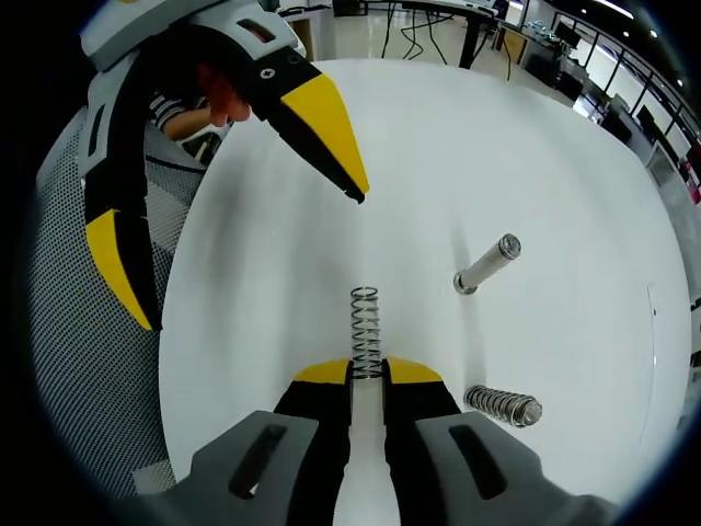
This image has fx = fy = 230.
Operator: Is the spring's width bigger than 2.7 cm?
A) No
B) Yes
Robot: A
